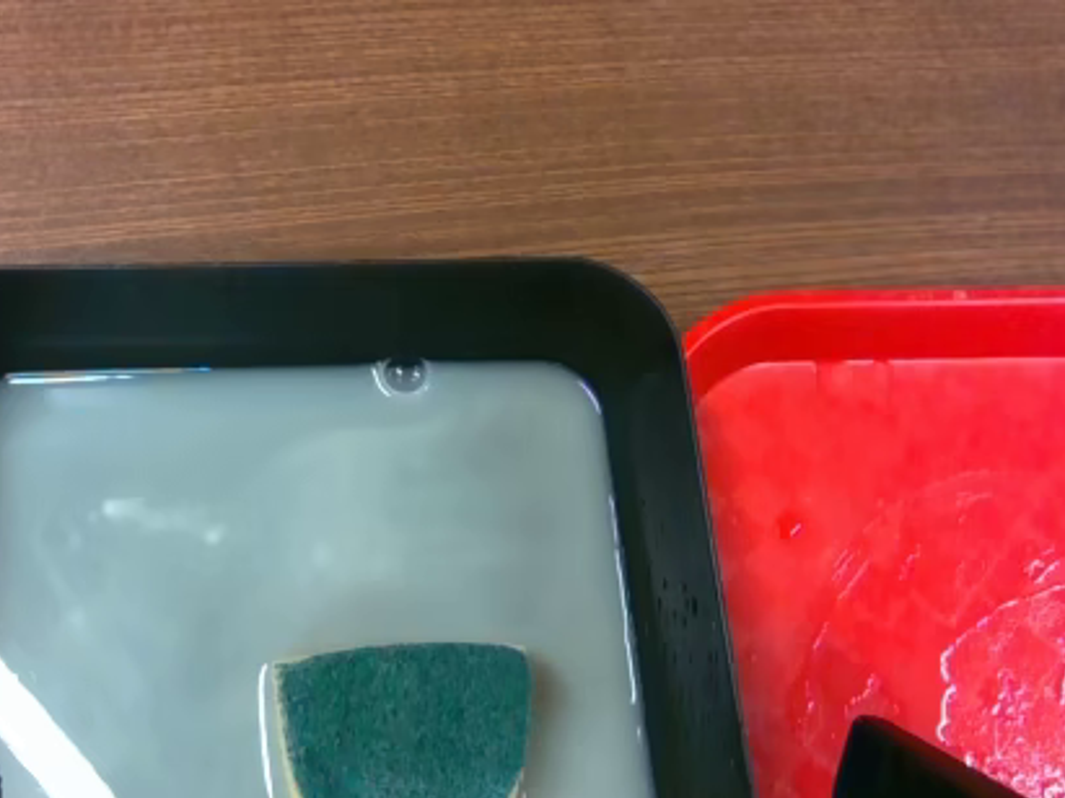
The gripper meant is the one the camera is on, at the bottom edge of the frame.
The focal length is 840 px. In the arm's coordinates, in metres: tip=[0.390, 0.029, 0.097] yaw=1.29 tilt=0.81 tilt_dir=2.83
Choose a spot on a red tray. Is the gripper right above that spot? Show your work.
Red tray: at (973, 444)
Where the gripper would land: (401, 771)
Error right in the image ≈ 0.155 m
Error up in the image ≈ 0.085 m
Image right, in the arm's axes = (cos(yaw), sin(yaw)) = (cos(1.29), sin(1.29)) = (0.277, 0.961)
Image up, in the arm's axes = (-sin(yaw), cos(yaw)) = (-0.961, 0.277)
Move = error right × image right + error up × image up = 0.155 × (0.277, 0.961) + 0.085 × (-0.961, 0.277) = (-0.039, 0.173) m
Goal = tip + move = (0.390, 0.029) + (-0.039, 0.173) = (0.351, 0.202) m
Length of the move = √((-0.039)² + 0.173²) = 0.177 m
Lined up (within 0.02 m)? 0.177 ≥ 0.02, so no
